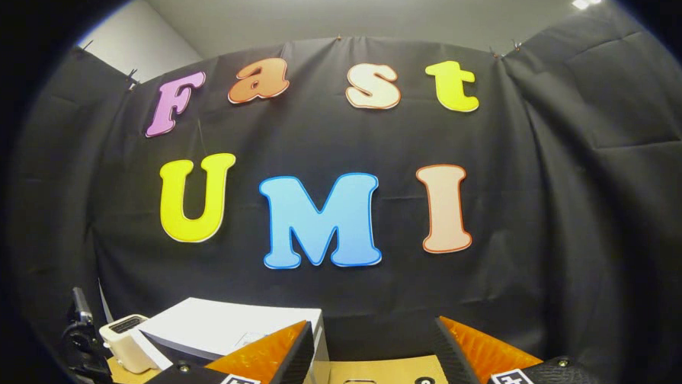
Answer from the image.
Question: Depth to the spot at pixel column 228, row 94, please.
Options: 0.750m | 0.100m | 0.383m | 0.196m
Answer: 0.750m

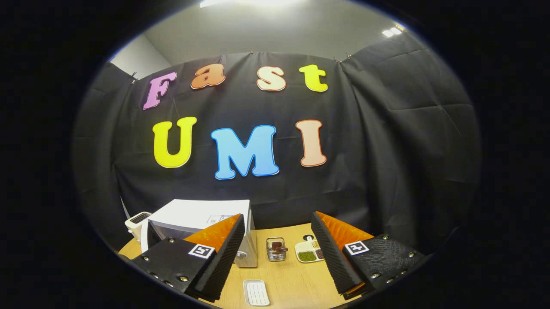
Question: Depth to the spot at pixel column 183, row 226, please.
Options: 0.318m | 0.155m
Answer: 0.318m

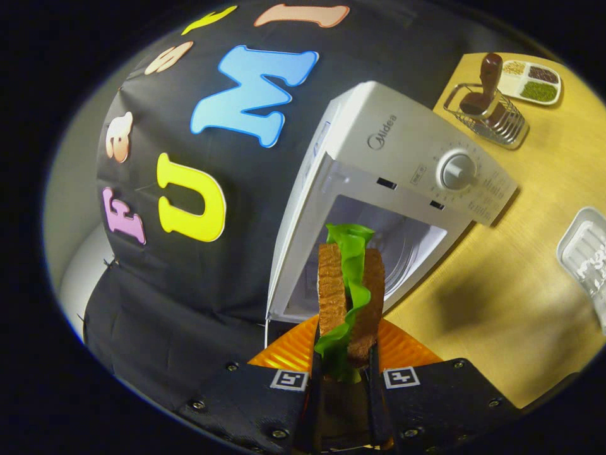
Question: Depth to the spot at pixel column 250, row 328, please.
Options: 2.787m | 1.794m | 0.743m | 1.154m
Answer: 0.743m

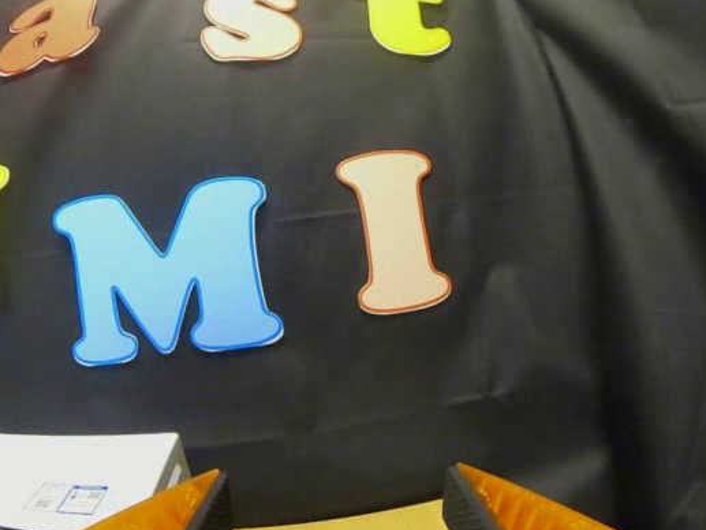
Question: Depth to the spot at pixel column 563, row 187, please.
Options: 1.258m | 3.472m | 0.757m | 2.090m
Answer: 0.757m

